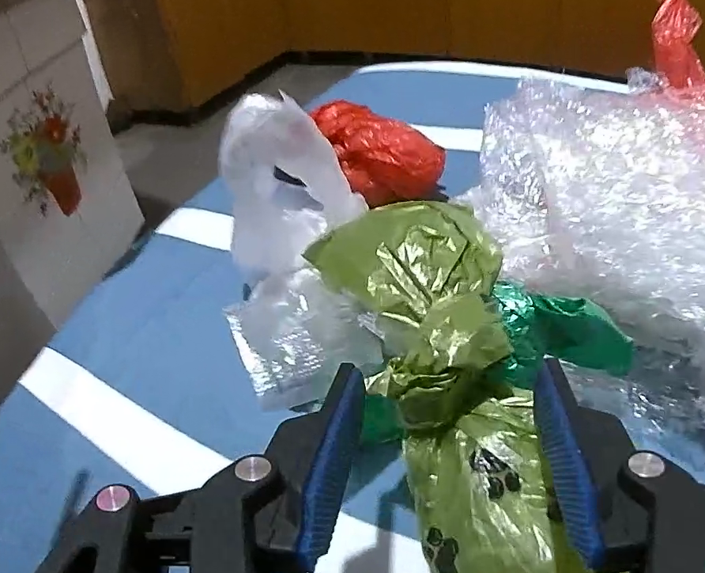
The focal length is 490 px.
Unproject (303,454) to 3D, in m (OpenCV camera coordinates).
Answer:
(-0.010, 0.031, 0.087)

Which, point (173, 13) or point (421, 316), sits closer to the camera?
point (421, 316)

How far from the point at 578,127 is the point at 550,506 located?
14.9 cm

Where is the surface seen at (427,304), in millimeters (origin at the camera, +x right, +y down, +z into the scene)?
(21, 5, 134)

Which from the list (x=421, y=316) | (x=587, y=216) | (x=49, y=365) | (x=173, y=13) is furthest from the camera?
(x=173, y=13)

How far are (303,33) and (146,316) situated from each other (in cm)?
187.0

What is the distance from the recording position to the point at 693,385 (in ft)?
0.44

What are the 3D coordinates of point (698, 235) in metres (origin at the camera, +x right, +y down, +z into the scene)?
(0.110, -0.015, 0.127)

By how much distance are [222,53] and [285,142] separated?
1.74 m

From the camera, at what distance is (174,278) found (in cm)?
26.2

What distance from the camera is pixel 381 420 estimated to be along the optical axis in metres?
0.15

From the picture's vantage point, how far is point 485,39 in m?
1.45

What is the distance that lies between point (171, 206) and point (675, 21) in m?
1.32

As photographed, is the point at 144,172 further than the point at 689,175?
Yes

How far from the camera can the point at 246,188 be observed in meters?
0.17

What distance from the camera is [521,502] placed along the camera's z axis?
103 millimetres

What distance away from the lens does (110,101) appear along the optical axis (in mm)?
1803

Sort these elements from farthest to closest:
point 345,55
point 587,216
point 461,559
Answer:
point 345,55
point 587,216
point 461,559

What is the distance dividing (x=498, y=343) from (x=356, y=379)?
3.8 centimetres

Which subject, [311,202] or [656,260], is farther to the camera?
[311,202]

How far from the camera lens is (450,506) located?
0.11 metres

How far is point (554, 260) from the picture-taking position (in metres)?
0.16

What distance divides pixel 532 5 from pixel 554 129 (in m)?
1.45
